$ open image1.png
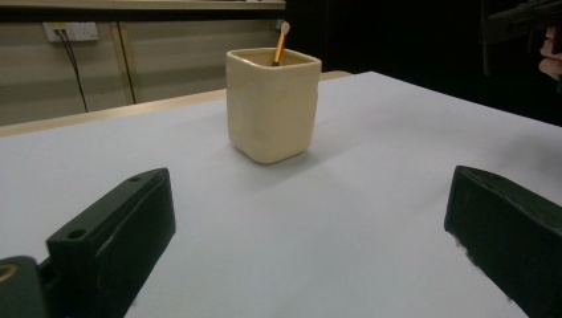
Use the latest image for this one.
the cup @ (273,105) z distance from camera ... 27.5 centimeters
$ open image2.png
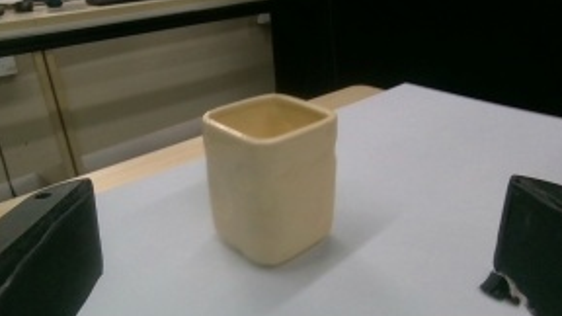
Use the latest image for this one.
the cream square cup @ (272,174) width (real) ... 9.8 centimeters
